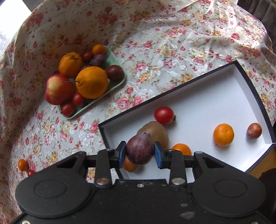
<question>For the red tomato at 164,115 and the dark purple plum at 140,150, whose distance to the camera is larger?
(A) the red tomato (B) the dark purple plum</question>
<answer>(A) the red tomato</answer>
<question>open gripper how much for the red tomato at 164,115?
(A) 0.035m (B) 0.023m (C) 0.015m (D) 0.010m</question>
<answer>(A) 0.035m</answer>
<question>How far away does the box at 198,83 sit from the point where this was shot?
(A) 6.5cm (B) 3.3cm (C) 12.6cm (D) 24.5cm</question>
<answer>(D) 24.5cm</answer>
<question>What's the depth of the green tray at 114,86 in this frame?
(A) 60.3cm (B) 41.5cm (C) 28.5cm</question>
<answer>(C) 28.5cm</answer>
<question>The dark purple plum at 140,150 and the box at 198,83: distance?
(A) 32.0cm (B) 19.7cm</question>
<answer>(B) 19.7cm</answer>
